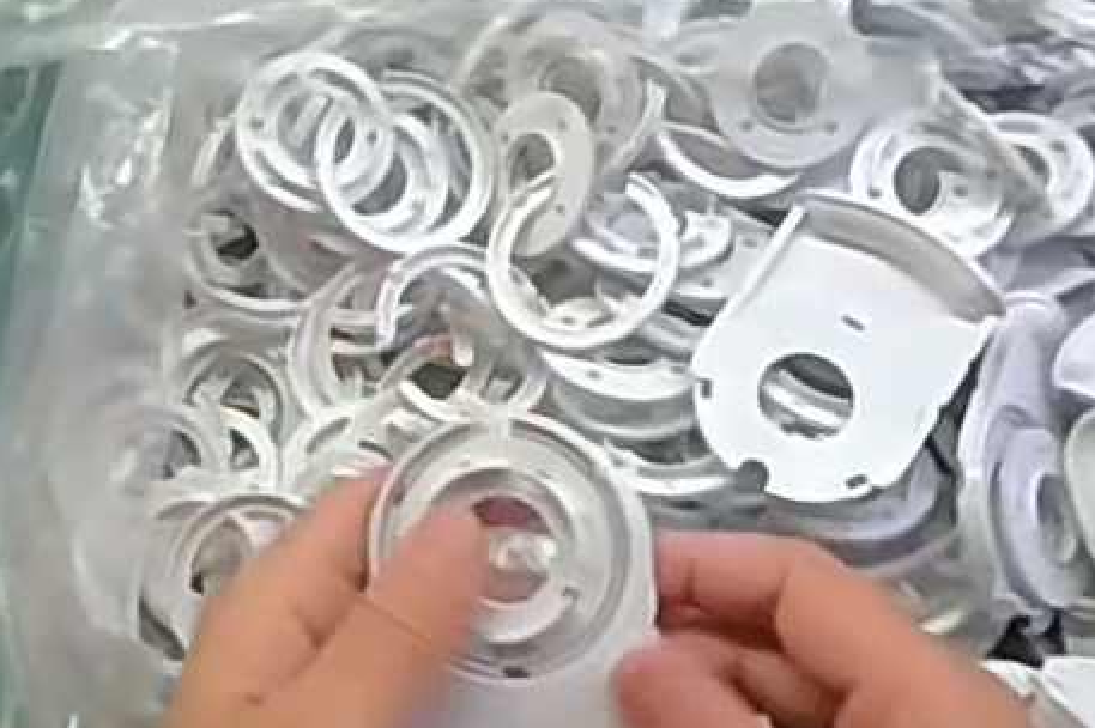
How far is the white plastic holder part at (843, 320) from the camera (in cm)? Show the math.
Endpoints: (936, 234), (766, 492)
Physical size ≈ 7.9 cm
Size in the image = sqrt((936 - 766)^2 + (492 - 234)^2) = 309 px
Focal length ≈ 1570 px
Depth = focal length * physical size / size in the image = 1570 * 7.9 / 309 = 40.1 cm
